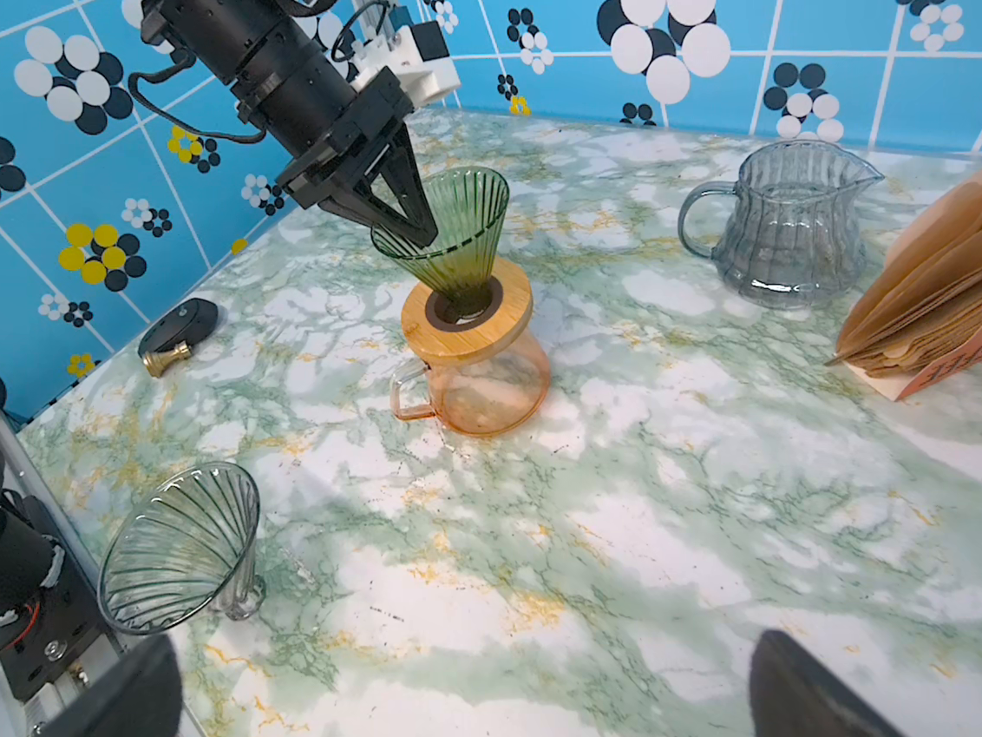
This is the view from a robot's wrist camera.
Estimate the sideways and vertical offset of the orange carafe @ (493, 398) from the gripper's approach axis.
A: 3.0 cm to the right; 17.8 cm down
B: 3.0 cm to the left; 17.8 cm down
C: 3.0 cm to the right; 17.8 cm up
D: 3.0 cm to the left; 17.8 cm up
A
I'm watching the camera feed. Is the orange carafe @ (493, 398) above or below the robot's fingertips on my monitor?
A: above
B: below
A
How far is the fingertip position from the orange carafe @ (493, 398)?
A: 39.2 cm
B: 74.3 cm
A
